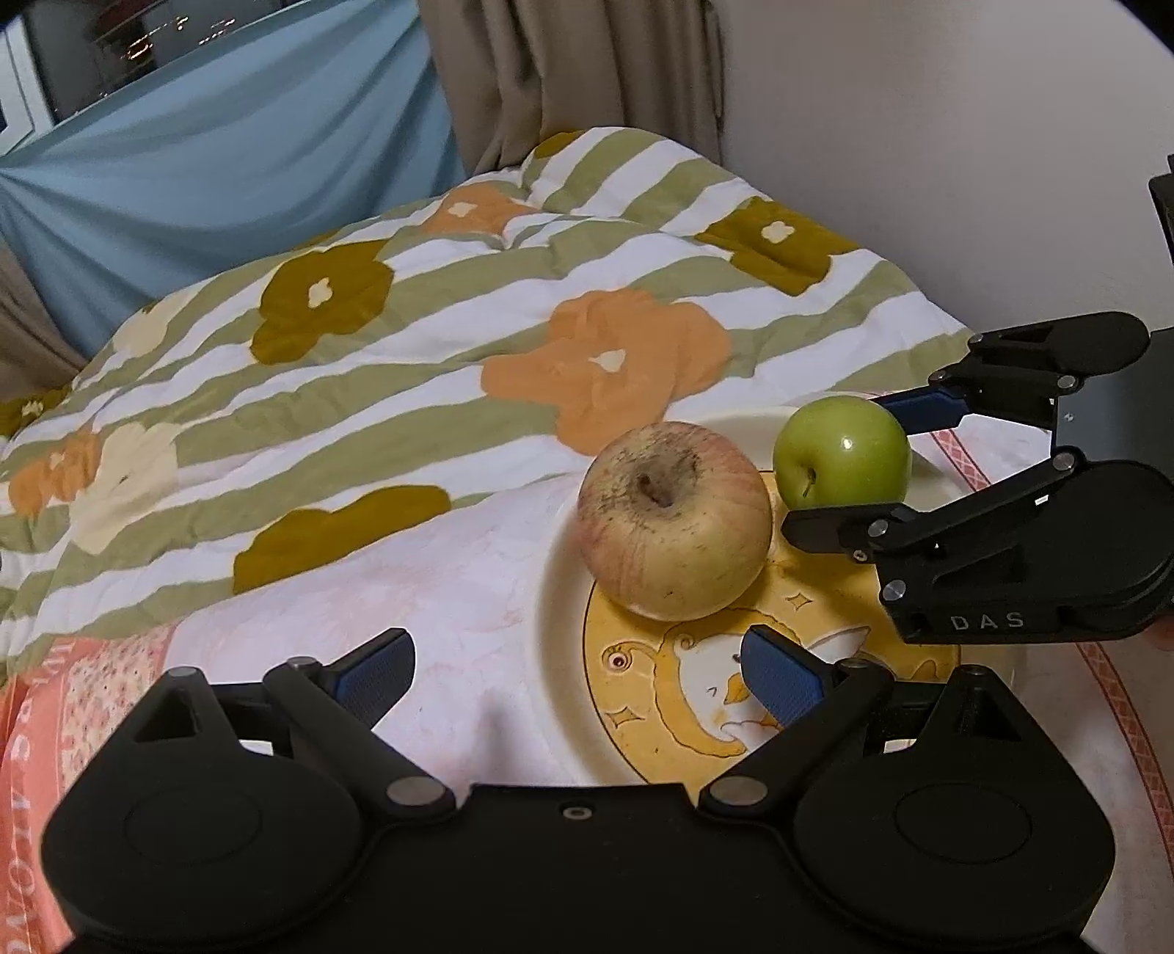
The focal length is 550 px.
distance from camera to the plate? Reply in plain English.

The plate lies at roughly 0.199 metres from the camera.

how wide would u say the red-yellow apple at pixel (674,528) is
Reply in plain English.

Side to side, the width of the red-yellow apple at pixel (674,528) is about 0.068 metres.

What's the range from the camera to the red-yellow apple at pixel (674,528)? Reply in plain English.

Relative to the camera, the red-yellow apple at pixel (674,528) sits at a depth of 0.174 metres.

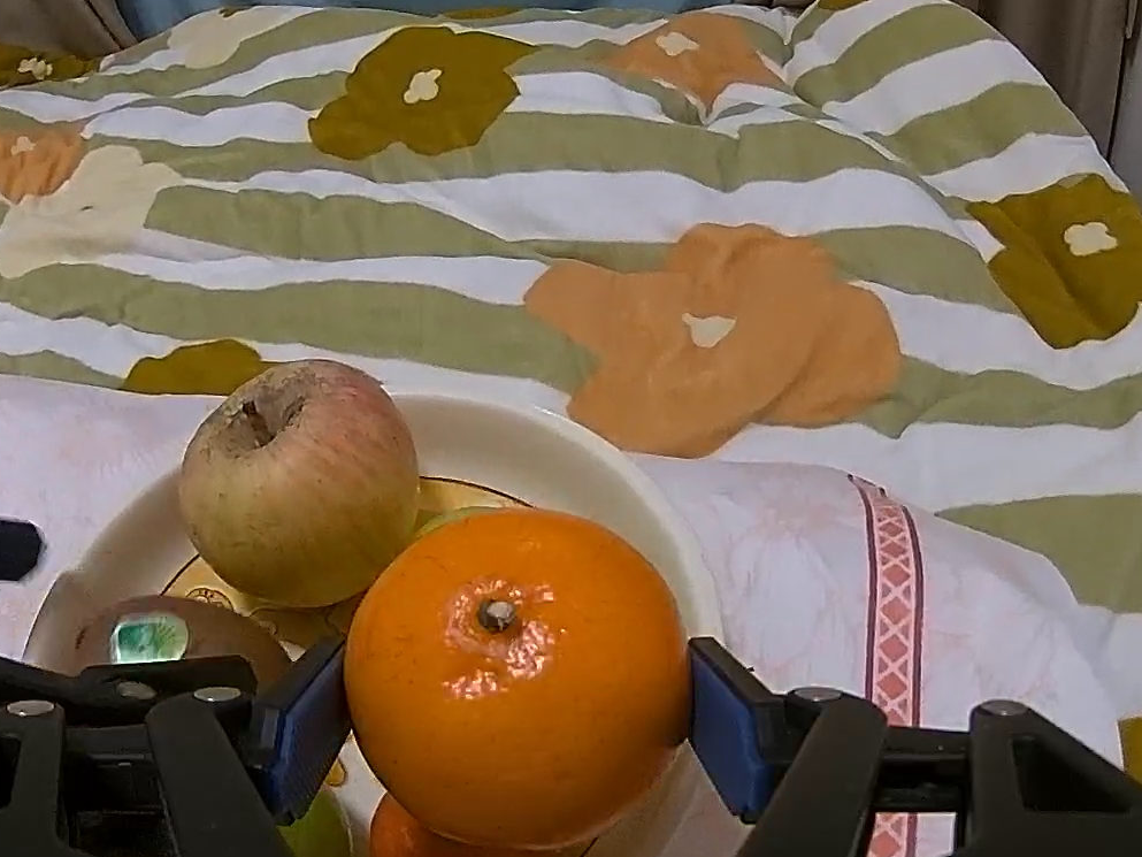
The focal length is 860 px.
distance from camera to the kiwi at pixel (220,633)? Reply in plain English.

The kiwi at pixel (220,633) lies at roughly 0.215 metres from the camera.

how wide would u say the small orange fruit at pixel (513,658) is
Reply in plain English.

Side to side, the width of the small orange fruit at pixel (513,658) is about 0.050 metres.

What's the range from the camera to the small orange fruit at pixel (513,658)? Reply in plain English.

Relative to the camera, the small orange fruit at pixel (513,658) sits at a depth of 0.114 metres.

